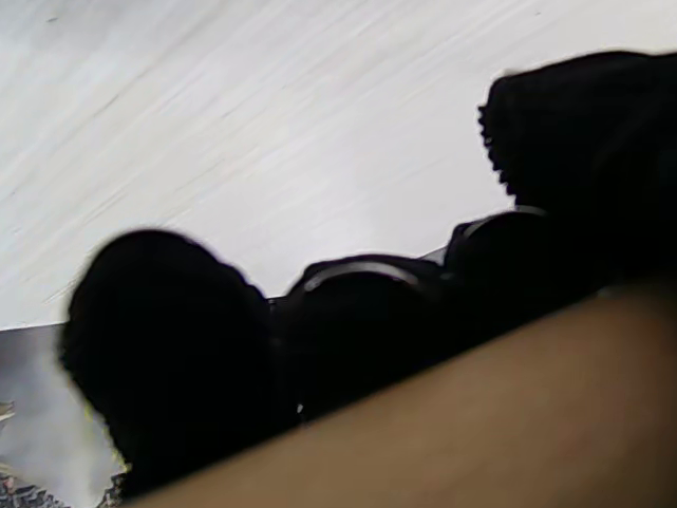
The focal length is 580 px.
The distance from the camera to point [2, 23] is 145 millimeters.
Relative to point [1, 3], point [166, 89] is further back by 55 millimeters.
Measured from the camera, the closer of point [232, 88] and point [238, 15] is point [238, 15].
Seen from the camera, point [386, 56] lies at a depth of 208 millimeters.
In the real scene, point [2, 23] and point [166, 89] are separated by 54 millimeters, point to point.
